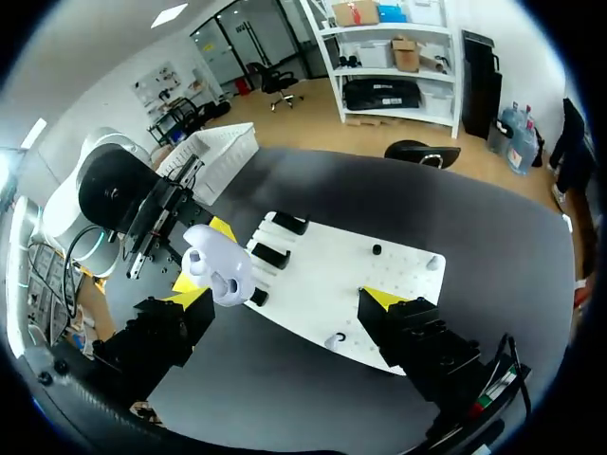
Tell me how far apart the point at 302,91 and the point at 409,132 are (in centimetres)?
215.0

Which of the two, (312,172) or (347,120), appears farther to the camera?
(347,120)

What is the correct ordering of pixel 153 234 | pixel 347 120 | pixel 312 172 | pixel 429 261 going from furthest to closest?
pixel 347 120
pixel 312 172
pixel 429 261
pixel 153 234

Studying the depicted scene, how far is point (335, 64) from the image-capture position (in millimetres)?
1677

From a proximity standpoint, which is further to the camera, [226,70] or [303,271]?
[226,70]

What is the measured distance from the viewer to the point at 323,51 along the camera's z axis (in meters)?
1.280

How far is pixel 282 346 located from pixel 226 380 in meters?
0.108

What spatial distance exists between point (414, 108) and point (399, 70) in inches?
17.96

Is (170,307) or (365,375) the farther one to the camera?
(365,375)

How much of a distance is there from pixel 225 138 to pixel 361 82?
170.0cm

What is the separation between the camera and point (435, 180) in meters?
0.283

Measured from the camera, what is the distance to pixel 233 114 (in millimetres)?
3262

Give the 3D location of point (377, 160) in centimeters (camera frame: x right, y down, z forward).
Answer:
(16.6, -11.8, 35.7)

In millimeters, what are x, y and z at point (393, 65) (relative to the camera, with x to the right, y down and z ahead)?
(835, -1286, 1129)

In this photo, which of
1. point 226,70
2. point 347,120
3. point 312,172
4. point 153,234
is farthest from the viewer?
point 226,70

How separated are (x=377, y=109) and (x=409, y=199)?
5.816ft

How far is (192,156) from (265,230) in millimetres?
195

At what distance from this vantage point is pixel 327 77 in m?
3.050

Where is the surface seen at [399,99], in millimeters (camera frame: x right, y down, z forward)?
(991, -1126, 1405)

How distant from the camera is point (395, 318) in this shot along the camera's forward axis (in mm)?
67

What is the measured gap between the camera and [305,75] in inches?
126.67

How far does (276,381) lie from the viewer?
0.196 metres

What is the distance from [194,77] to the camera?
128.91 inches
